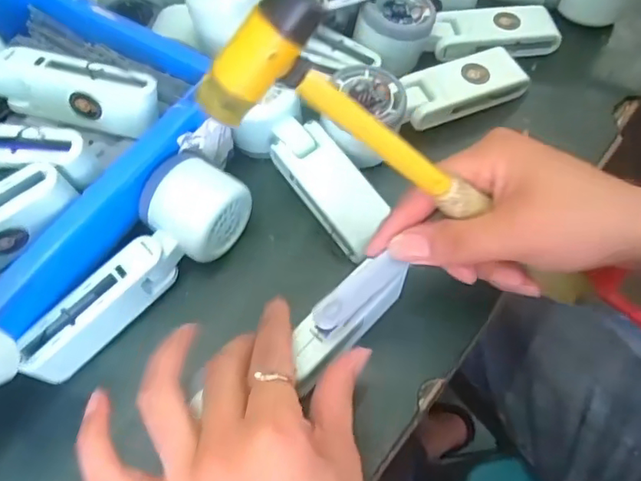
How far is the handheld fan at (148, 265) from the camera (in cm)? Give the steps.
Edge pixels: (225, 171), (51, 383)
Actual size ≈ 17.5 cm
Apparent size = √((225 − 51)² + (383 − 171)²) = 274 px
Focal length ≈ 560 px
Distance = focal length × actual size / apparent size = 560 × 17.5 / 274 = 35.8 cm
